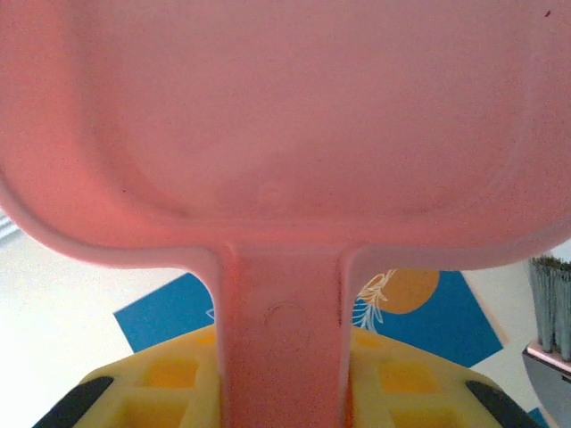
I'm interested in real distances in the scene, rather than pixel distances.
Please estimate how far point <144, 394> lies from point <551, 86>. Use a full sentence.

Measured point to point, point <144, 394> and point <551, 86> are 115 mm apart.

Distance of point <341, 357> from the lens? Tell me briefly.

From the lens, point <341, 357> is about 63 mm away.

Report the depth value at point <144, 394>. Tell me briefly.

The scene depth at point <144, 394> is 61 mm.

